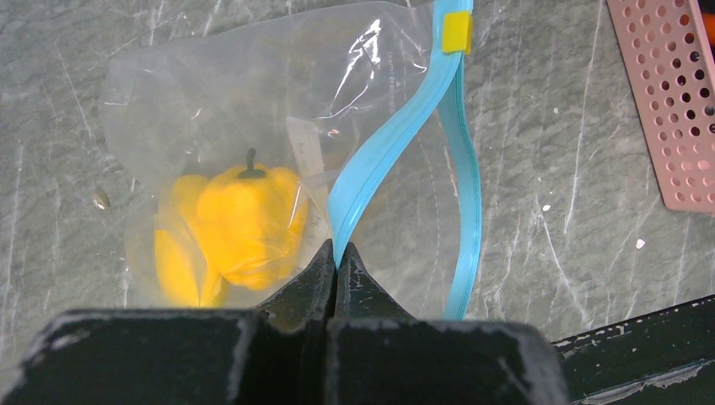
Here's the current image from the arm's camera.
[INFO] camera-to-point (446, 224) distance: 0.350 metres.
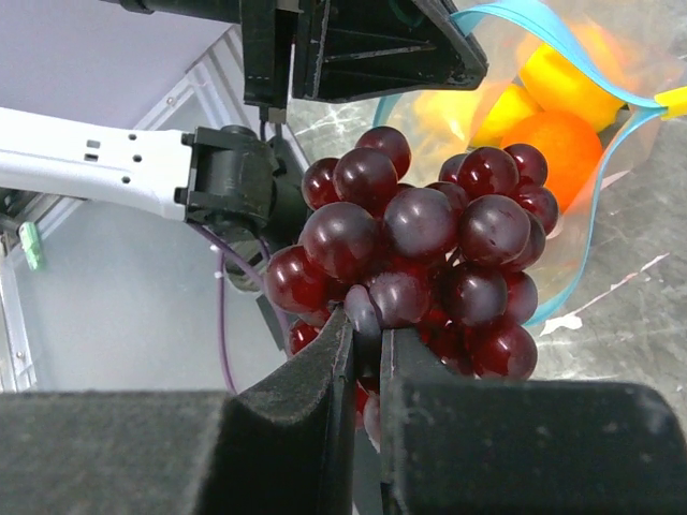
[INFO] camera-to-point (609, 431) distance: 0.030 metres.
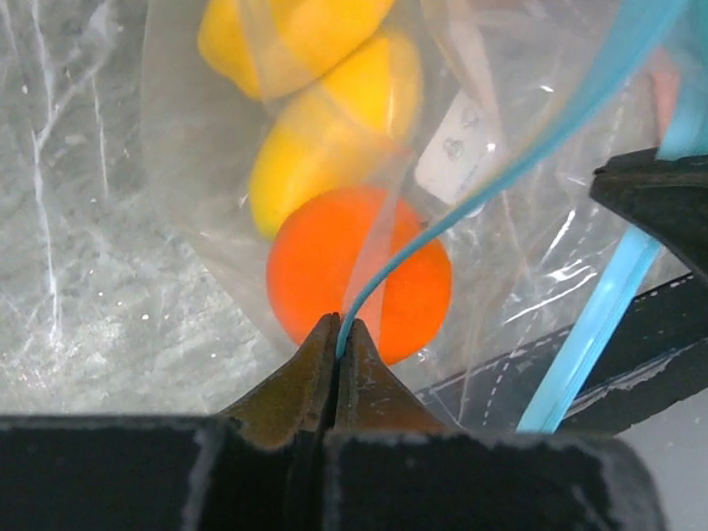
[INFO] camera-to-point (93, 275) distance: 0.278 metres.
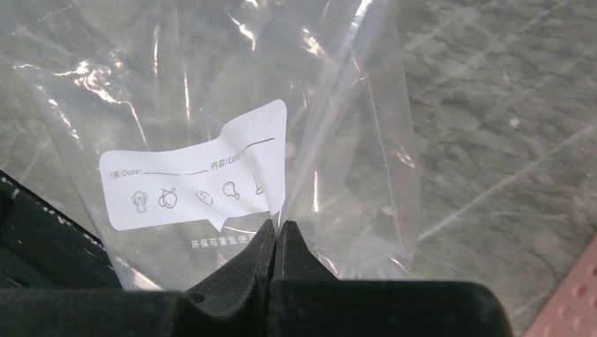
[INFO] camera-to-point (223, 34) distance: 0.248 metres.
